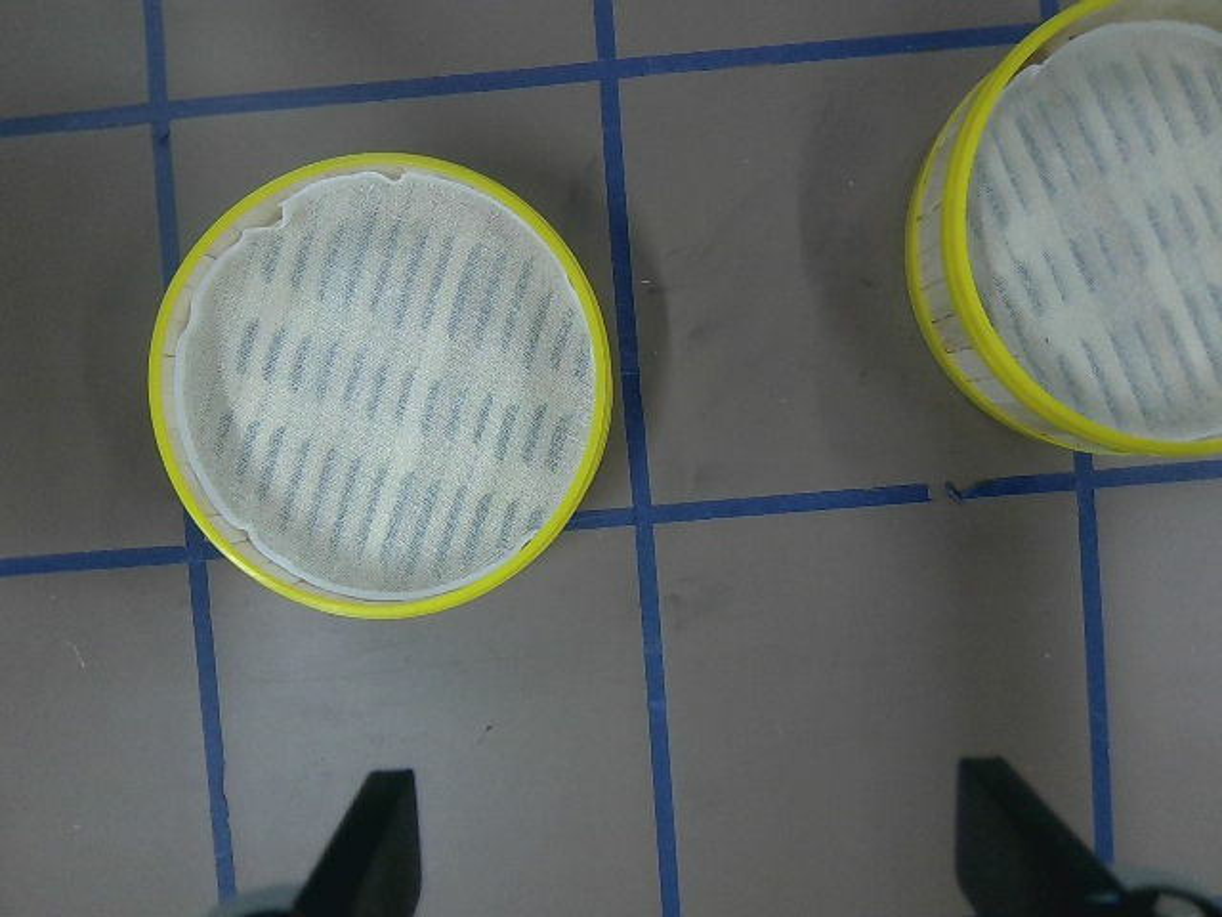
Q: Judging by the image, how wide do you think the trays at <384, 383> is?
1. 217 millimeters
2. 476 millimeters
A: 1. 217 millimeters
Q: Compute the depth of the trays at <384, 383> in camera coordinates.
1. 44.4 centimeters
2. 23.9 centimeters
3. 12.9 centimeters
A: 1. 44.4 centimeters
